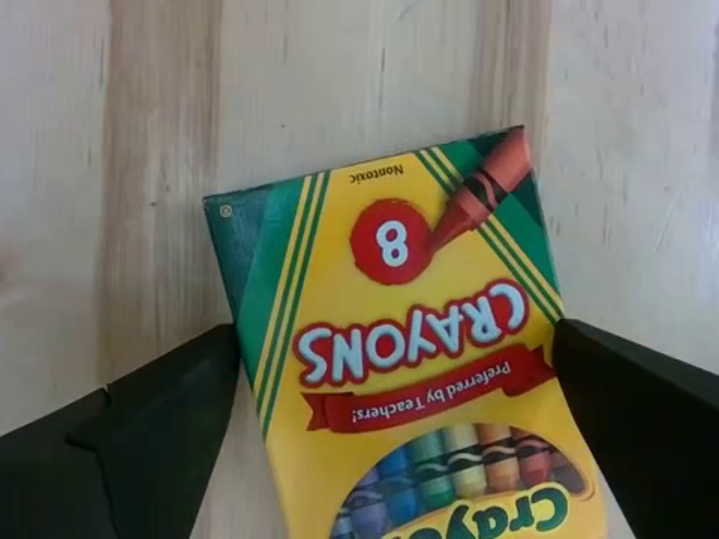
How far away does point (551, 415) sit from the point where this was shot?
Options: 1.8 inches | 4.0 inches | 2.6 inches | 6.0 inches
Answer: 4.0 inches
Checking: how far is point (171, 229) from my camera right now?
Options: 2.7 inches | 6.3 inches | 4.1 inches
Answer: 4.1 inches
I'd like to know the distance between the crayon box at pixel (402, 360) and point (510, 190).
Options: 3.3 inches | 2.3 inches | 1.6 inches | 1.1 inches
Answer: 1.6 inches
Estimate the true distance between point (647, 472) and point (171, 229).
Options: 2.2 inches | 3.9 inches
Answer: 3.9 inches
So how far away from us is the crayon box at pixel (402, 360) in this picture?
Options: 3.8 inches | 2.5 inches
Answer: 3.8 inches
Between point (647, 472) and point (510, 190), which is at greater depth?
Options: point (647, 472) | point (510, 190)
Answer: point (510, 190)
